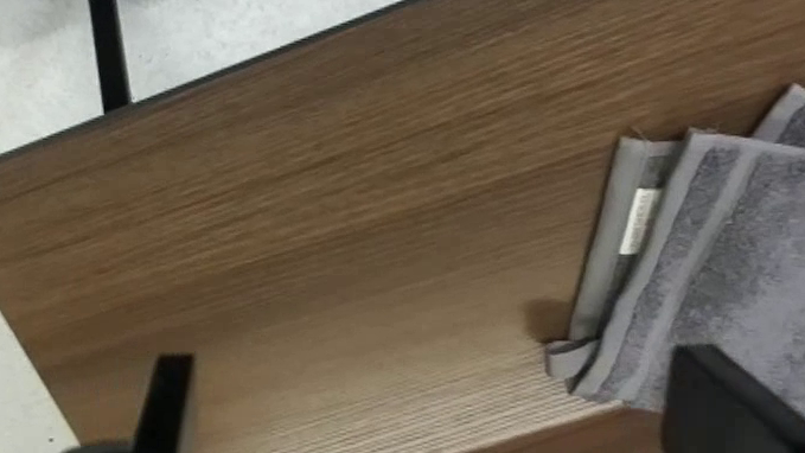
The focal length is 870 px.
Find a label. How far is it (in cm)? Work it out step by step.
Position in the image: (645, 199)
Endpoints: (627, 254), (649, 189)
Size in the image = √((649 - 627)² + (254 - 189)²) = 69 px
Real size ≈ 4.0 cm
Distance from the camera = focal length · real size / size in the image = 870 · 4.0 / 69 = 50.4 cm
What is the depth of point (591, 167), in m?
0.491
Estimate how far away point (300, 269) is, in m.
0.522
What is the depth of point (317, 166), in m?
0.491
